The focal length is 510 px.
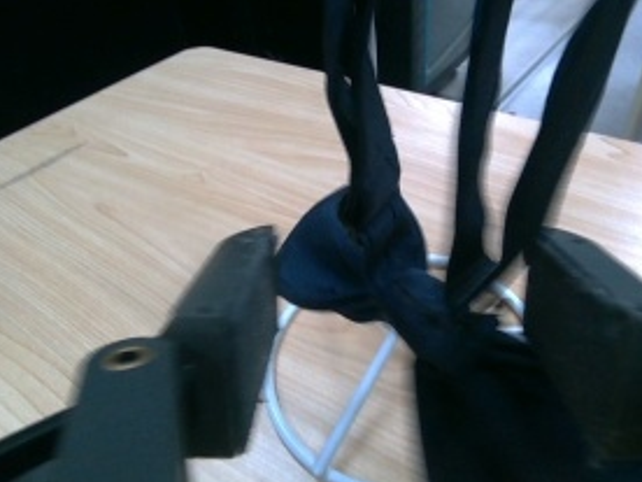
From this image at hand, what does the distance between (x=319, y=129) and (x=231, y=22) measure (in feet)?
3.74

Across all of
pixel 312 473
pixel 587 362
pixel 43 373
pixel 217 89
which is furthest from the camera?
pixel 217 89

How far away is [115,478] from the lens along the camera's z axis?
50 millimetres

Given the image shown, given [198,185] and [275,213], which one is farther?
[198,185]

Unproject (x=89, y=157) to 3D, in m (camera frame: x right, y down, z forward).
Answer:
(-0.183, -0.067, 0.418)

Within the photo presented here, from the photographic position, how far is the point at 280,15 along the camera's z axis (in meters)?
1.41

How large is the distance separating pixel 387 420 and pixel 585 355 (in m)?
0.15

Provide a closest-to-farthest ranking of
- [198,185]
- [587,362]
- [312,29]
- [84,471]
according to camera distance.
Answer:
[84,471] < [587,362] < [198,185] < [312,29]

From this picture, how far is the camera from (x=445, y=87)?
1.79m

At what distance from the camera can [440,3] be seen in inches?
58.52

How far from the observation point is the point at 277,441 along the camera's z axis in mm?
220

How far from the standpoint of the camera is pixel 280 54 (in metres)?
1.50

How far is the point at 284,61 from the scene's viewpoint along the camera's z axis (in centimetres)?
150.5

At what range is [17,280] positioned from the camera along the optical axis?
318 mm

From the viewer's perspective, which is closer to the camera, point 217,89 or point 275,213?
point 275,213

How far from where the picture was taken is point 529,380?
10.0cm

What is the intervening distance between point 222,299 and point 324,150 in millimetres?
319

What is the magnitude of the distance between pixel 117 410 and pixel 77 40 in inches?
48.84

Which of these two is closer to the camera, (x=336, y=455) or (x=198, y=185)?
(x=336, y=455)

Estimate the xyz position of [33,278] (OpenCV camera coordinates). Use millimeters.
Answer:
(-171, 22, 317)

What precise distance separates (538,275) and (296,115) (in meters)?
0.36

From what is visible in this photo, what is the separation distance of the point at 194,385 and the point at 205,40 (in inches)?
56.95

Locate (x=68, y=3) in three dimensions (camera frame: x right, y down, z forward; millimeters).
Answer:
(-510, -484, 1065)
